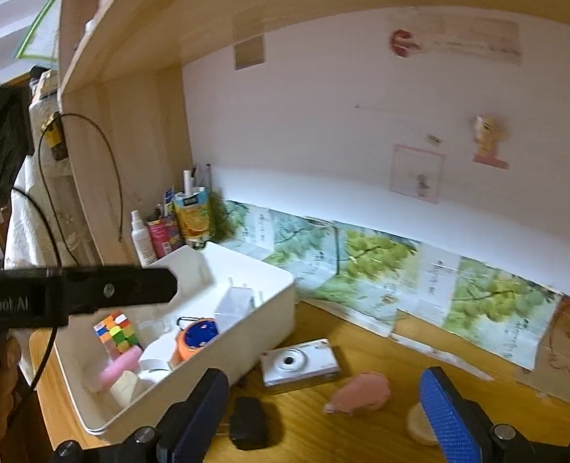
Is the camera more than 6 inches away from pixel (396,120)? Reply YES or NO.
YES
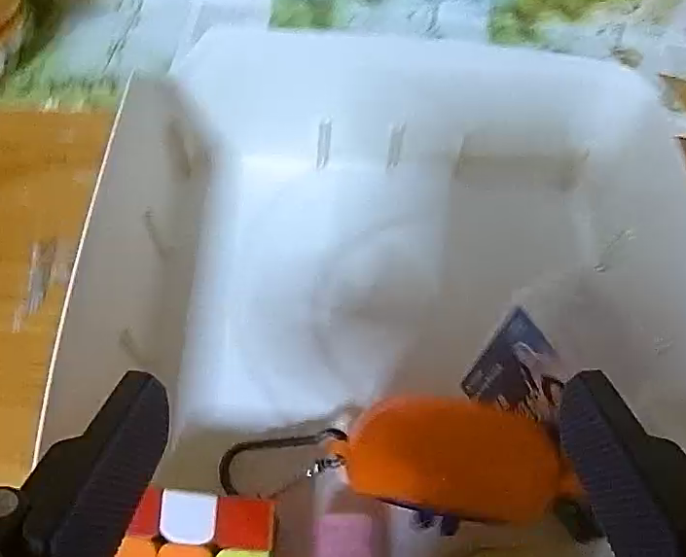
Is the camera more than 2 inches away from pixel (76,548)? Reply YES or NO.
YES
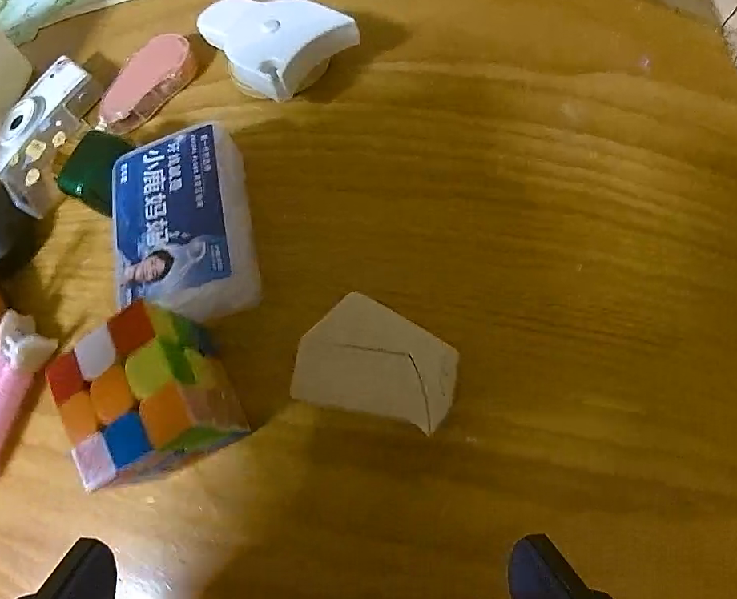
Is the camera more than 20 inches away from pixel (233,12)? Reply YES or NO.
NO
